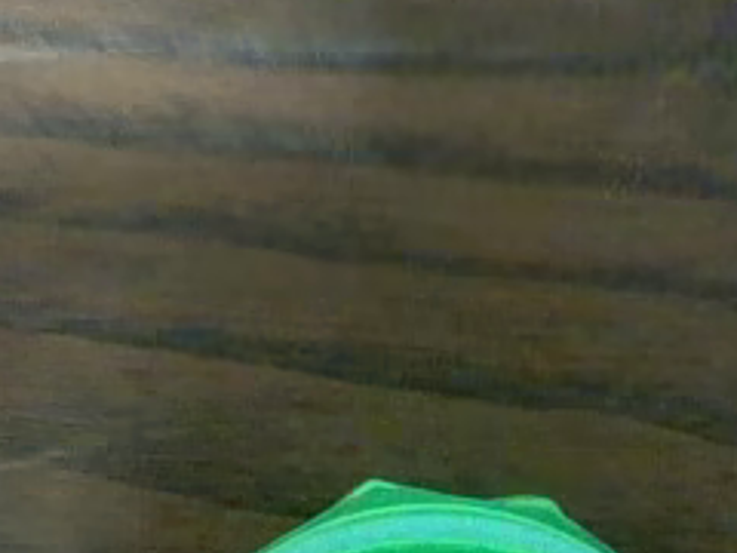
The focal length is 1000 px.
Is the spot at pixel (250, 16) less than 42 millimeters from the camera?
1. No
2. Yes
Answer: 1
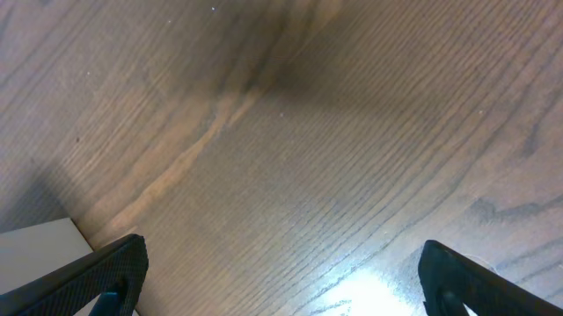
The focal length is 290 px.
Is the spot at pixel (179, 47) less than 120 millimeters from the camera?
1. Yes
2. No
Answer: 2
